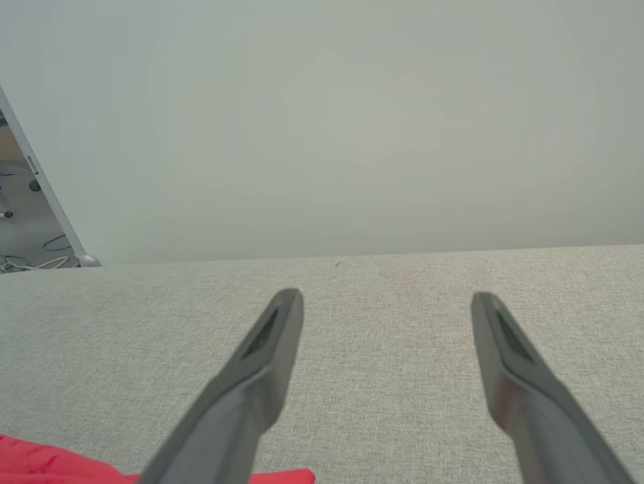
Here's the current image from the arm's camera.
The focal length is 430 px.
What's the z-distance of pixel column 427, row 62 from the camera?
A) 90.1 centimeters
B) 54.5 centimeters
B
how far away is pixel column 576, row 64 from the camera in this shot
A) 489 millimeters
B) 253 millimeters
A
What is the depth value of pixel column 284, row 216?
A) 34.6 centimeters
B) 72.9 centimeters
B
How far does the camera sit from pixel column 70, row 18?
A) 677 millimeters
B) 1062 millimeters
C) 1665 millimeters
A
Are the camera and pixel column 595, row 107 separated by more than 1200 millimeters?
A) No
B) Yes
A
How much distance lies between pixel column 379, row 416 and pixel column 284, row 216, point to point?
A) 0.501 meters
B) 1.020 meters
A
